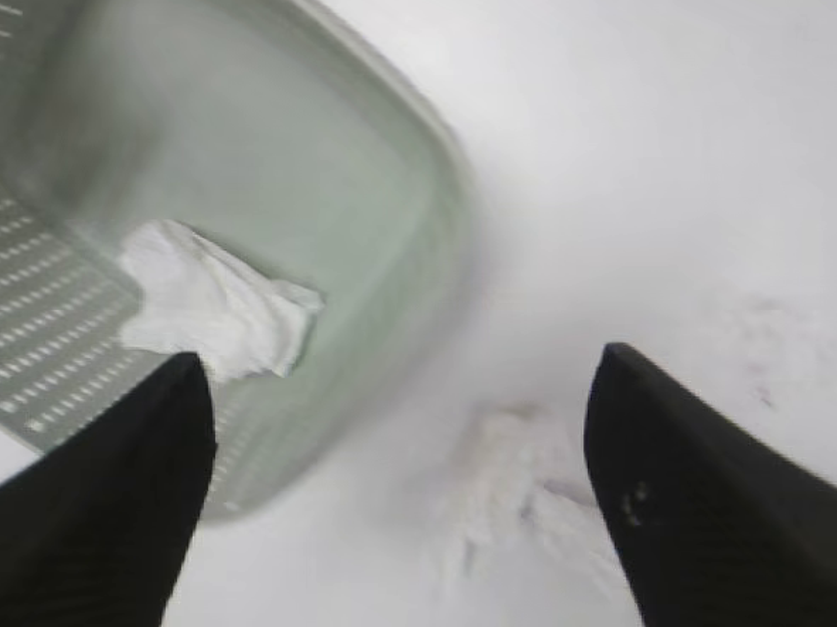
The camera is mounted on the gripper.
The gripper's remaining advance to be level with the basket at <422, 188> is 17cm.
With respect to the fingers, the basket at <422, 188> is located on the right.
